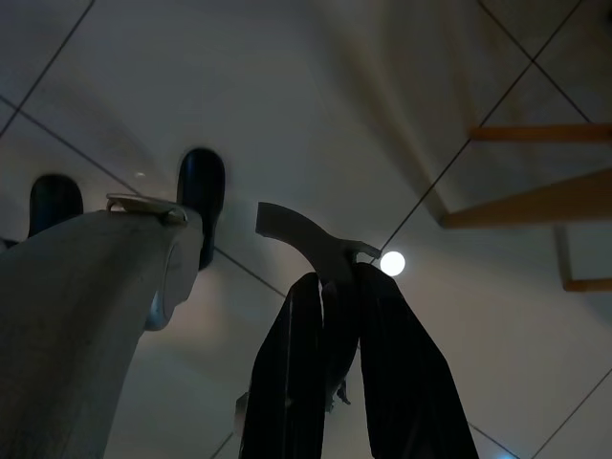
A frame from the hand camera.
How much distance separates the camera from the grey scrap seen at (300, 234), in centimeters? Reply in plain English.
The camera is separated from the grey scrap seen at (300, 234) by 10.3 centimeters.
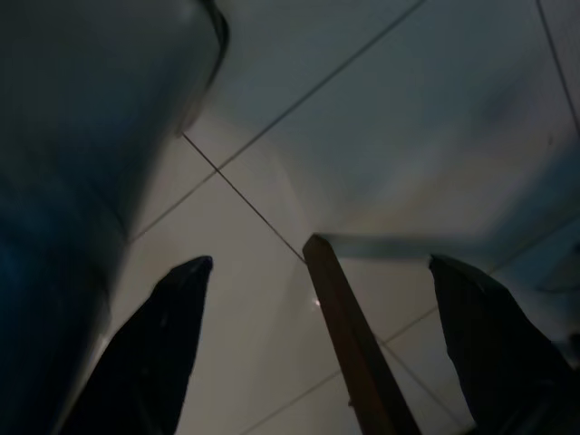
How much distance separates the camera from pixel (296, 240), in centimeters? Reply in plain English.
The camera is separated from pixel (296, 240) by 63.8 centimeters.
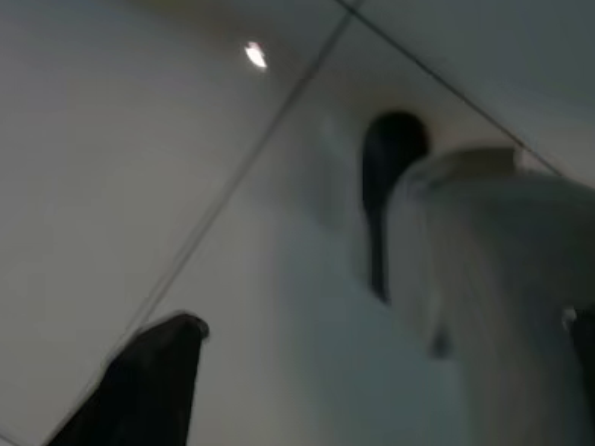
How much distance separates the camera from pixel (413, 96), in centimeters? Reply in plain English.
The camera is separated from pixel (413, 96) by 56.1 centimeters.
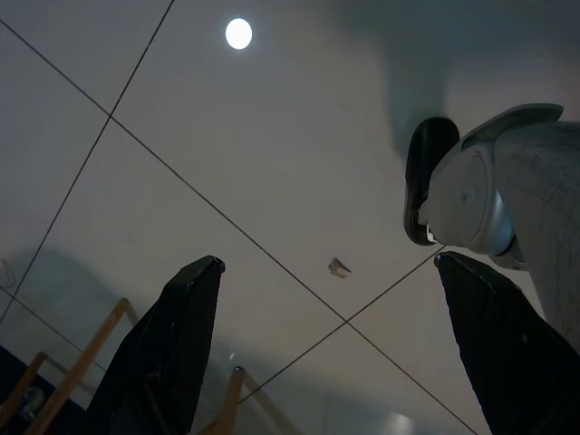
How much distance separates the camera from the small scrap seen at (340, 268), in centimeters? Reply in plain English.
The camera is separated from the small scrap seen at (340, 268) by 67.8 centimeters.
